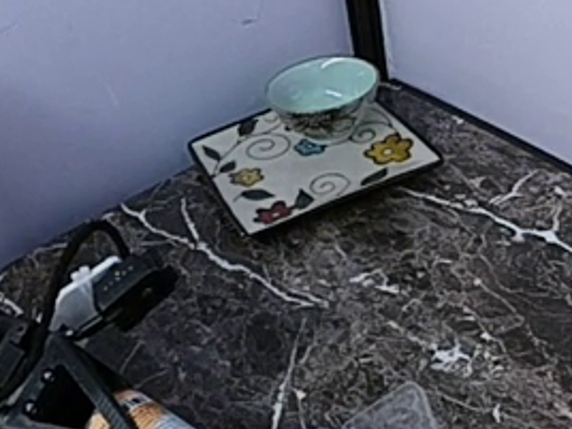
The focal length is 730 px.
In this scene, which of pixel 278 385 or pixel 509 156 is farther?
pixel 509 156

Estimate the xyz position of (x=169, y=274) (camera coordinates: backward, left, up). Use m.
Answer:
(-0.462, 0.074, -0.037)

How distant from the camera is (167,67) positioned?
81.1 centimetres

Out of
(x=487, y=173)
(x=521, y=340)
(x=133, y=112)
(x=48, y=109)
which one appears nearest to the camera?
(x=521, y=340)

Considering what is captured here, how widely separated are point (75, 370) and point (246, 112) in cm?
54.4

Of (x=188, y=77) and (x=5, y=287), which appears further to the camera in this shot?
(x=188, y=77)

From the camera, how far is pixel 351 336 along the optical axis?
55.6cm

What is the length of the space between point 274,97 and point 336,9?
0.211 meters

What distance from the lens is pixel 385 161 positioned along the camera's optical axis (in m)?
0.721

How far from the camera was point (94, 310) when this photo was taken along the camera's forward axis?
45.5cm

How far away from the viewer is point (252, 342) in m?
0.571

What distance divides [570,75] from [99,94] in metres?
0.488

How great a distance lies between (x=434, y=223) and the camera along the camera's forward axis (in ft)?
2.131

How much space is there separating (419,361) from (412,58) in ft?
1.533

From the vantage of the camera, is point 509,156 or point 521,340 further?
point 509,156

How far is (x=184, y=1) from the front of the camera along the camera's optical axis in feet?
2.582

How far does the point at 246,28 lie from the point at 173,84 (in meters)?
0.108

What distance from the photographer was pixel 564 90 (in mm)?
671

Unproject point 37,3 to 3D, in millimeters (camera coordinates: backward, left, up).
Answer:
(-699, 253, 217)

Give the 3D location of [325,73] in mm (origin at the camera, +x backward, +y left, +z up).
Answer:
(-799, -42, 156)

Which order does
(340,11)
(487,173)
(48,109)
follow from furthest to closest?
(340,11) > (48,109) > (487,173)

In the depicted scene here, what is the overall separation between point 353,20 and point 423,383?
548 millimetres

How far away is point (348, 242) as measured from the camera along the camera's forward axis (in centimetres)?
64.8
